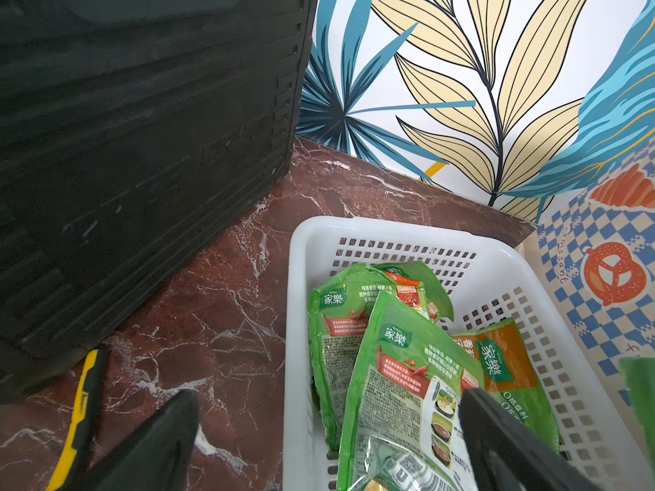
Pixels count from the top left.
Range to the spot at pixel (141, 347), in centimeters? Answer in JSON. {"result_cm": 25.6}
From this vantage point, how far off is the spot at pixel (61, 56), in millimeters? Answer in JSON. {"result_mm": 122}
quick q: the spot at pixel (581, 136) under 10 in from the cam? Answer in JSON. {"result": false}
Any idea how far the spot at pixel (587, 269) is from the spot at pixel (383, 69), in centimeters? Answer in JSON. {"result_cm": 38.2}
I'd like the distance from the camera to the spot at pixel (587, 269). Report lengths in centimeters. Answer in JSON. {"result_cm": 26.9}
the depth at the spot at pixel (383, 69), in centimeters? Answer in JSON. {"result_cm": 45.1}
